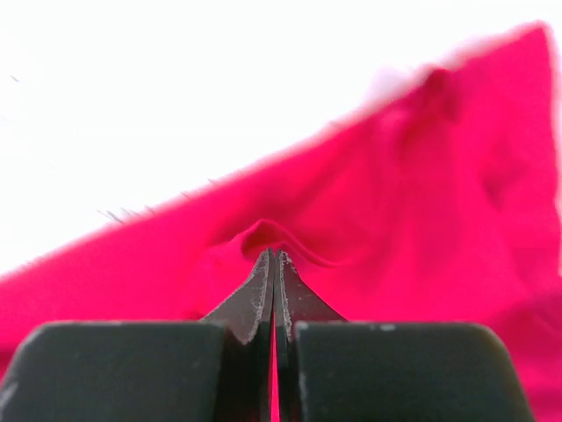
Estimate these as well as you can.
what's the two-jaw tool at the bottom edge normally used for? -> gripping and picking up objects
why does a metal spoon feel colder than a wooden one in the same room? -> Metal conducts heat away from your hand faster than wood does.
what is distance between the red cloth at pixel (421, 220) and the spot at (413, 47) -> roughly 93 millimetres
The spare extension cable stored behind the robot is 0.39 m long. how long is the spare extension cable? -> The spare extension cable is 0.39 m long.
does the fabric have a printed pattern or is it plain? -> It looks plain, with just some folds and creases and no print.
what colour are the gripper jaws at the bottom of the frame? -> dark grey or black
